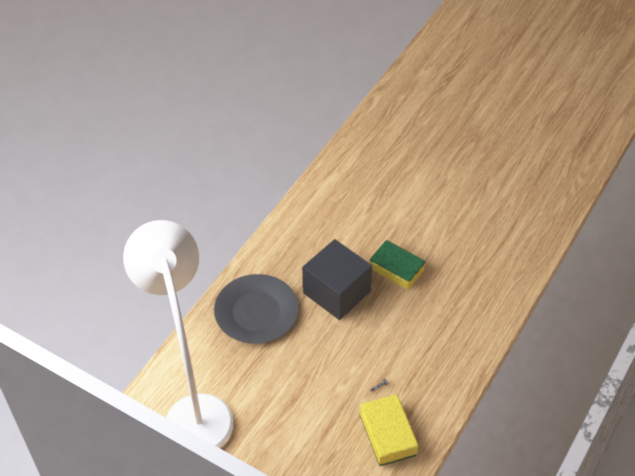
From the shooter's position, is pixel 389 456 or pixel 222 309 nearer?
pixel 389 456

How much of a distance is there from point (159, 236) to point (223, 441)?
0.362 m

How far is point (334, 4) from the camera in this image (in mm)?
3883

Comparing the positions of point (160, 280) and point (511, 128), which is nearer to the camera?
point (160, 280)

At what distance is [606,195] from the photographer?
3.322 m

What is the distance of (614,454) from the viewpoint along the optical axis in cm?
278.0

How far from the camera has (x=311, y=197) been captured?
2.189 m

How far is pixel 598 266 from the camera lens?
3155mm

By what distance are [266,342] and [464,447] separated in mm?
1023

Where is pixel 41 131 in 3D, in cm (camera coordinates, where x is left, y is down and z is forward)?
(88.8, -34.4, 349.7)

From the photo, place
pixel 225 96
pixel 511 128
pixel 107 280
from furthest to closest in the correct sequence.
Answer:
pixel 225 96
pixel 107 280
pixel 511 128

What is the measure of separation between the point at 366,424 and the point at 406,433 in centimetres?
7.1

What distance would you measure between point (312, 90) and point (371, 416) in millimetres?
1946

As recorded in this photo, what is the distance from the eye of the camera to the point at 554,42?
247.6 centimetres

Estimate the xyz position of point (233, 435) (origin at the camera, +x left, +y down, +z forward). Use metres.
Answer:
(0.143, 0.338, 1.859)

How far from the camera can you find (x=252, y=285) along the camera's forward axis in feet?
6.700

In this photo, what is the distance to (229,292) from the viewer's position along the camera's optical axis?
2030 mm
